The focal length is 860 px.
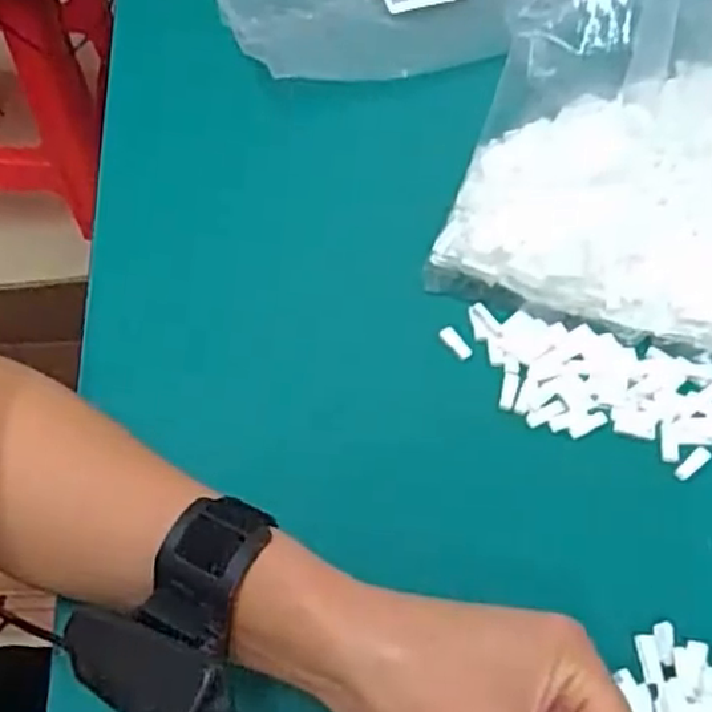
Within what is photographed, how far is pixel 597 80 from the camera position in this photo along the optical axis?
0.496m

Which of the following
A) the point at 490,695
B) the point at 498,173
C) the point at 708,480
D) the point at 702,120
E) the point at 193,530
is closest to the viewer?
the point at 490,695

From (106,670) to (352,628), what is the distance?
0.297ft

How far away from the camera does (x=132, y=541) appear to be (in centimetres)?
33.6

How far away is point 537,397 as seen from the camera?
44.6 centimetres

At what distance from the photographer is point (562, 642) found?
30.4 cm

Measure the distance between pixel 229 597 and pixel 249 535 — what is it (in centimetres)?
2.3

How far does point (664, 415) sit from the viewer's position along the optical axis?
1.461ft

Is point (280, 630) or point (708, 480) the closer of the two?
point (280, 630)

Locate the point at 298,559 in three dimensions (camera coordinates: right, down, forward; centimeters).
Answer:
(-2.2, 7.7, 32.2)

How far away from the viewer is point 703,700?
351 mm

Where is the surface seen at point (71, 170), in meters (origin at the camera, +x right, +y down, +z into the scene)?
(-0.437, -0.284, 1.298)

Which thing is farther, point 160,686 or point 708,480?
point 708,480

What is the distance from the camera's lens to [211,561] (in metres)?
0.317

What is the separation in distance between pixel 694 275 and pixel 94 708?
363 millimetres

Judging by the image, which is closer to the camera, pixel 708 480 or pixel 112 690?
pixel 112 690

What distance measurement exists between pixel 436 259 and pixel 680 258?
130 mm

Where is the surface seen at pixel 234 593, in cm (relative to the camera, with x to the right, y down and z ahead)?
(-4.5, 8.8, 31.6)

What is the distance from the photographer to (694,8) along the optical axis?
0.526 m

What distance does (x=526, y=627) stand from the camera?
1.010 feet

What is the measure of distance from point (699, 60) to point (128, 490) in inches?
17.35

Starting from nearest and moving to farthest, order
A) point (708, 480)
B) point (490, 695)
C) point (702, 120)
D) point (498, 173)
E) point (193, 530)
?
point (490, 695) → point (193, 530) → point (708, 480) → point (498, 173) → point (702, 120)

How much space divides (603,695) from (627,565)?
137 mm
